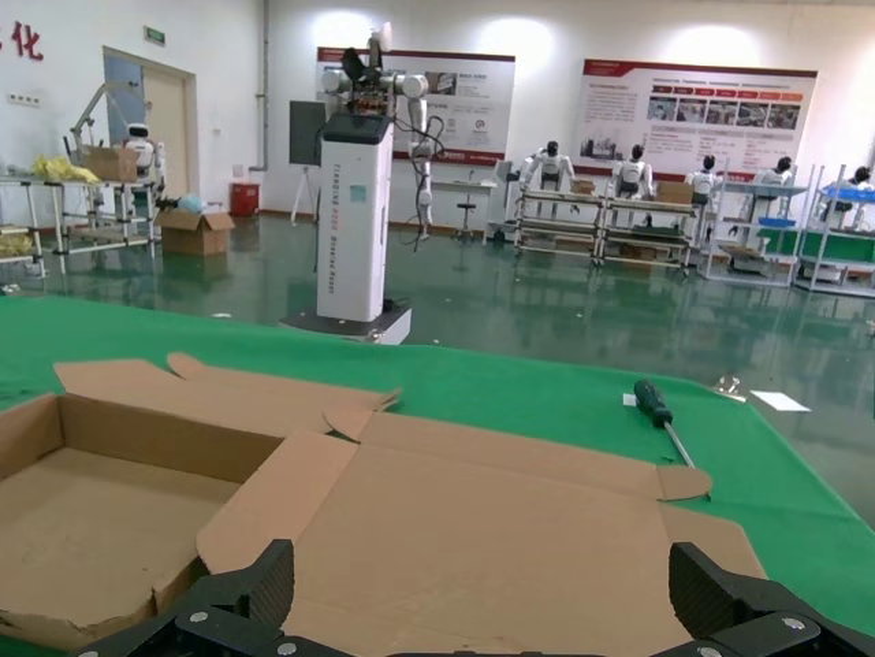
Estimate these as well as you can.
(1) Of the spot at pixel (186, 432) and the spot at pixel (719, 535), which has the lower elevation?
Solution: the spot at pixel (186, 432)
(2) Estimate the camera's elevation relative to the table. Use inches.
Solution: 11.2 in
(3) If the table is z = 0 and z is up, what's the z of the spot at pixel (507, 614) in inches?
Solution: 2.3 in
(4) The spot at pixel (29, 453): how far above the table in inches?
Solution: 0.8 in
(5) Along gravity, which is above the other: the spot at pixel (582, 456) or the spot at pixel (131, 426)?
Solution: the spot at pixel (582, 456)
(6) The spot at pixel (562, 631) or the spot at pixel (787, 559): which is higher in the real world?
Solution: the spot at pixel (562, 631)
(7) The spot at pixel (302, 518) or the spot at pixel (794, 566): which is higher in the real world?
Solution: the spot at pixel (302, 518)
